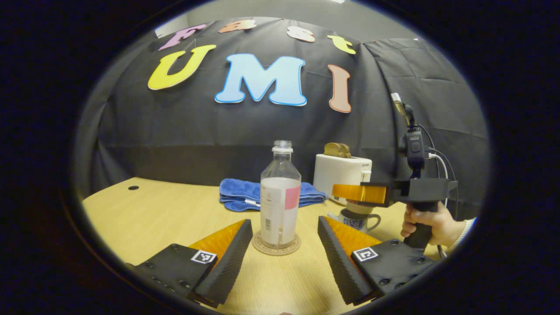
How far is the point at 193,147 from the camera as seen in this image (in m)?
0.437

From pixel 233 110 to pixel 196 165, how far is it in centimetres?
26.3

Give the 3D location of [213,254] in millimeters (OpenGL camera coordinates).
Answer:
(-42, -68, -61)

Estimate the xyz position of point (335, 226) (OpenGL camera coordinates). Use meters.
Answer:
(0.051, -0.071, -0.111)

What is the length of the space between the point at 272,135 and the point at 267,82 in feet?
0.761

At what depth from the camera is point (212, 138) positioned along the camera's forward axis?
44.2 centimetres

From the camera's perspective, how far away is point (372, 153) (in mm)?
526

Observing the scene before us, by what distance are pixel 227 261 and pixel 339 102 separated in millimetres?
590

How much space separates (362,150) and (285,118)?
1.150 feet

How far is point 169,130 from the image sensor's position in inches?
16.21

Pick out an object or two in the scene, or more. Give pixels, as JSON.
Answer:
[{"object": "folded blue towel", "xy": [240, 191]}, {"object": "wooden table", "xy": [153, 214]}, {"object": "round coaster", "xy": [278, 251]}, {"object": "pale lid", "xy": [355, 206]}, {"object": "clear water bottle", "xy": [280, 206]}]

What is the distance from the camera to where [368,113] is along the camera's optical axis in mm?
506

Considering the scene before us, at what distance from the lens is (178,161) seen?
0.435m

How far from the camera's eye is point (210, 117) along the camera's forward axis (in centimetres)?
43.0

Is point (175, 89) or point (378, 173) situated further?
point (378, 173)

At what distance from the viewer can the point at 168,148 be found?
16.61 inches
